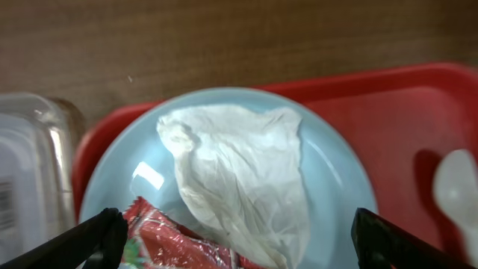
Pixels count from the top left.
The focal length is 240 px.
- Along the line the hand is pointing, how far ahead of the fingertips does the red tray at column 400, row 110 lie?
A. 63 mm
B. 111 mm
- B
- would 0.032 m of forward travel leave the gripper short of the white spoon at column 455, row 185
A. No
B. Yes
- B
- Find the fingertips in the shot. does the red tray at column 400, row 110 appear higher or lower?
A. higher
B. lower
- A
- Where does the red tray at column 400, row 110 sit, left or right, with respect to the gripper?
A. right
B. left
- A
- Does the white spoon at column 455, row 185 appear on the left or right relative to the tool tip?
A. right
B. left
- A
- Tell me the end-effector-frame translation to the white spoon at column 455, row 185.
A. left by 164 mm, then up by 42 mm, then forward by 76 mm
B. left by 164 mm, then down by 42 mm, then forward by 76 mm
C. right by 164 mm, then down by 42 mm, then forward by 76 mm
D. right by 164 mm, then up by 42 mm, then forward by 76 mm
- C
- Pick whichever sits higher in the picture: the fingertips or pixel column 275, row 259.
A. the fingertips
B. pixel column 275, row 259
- A
